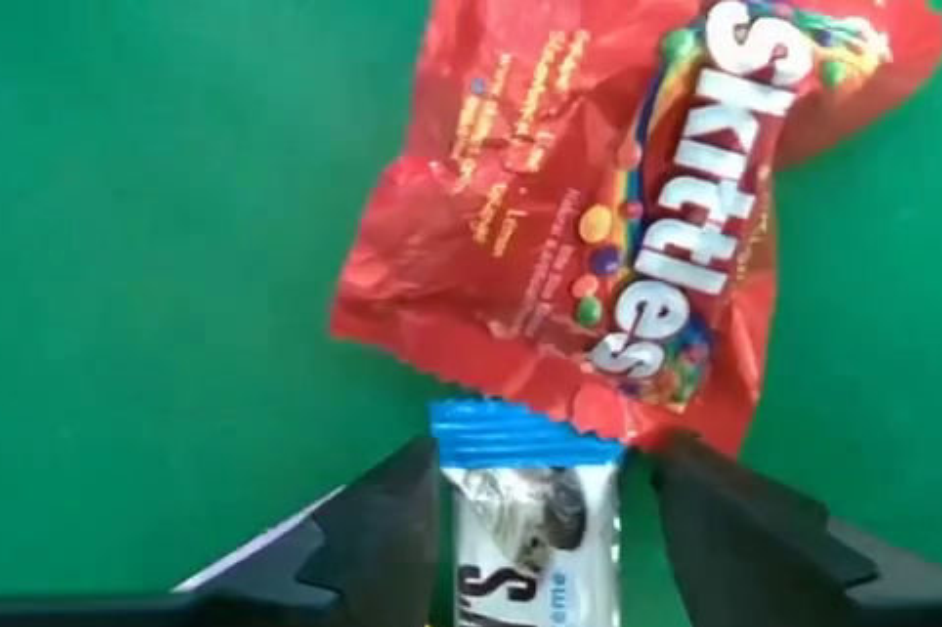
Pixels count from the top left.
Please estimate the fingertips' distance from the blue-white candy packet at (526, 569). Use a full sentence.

The blue-white candy packet at (526, 569) sits 1.9 centimetres from the gripper's fingertips.

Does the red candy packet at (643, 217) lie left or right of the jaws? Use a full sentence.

Compared with the jaws, the red candy packet at (643, 217) is off to the right.

